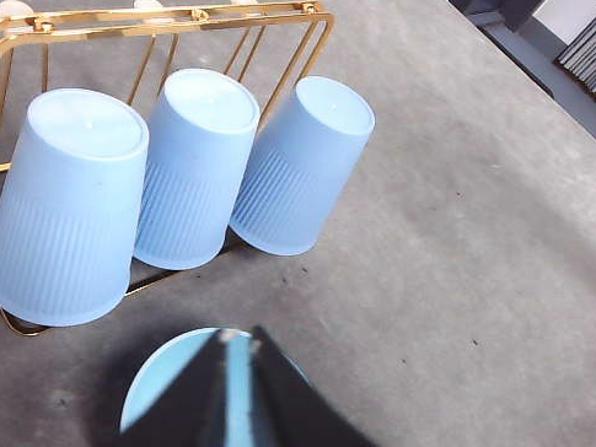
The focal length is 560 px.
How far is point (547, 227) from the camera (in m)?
0.658
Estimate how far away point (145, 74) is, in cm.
54.3
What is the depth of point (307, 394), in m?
0.091
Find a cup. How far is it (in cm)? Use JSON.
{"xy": [55, 259], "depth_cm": 28.3}
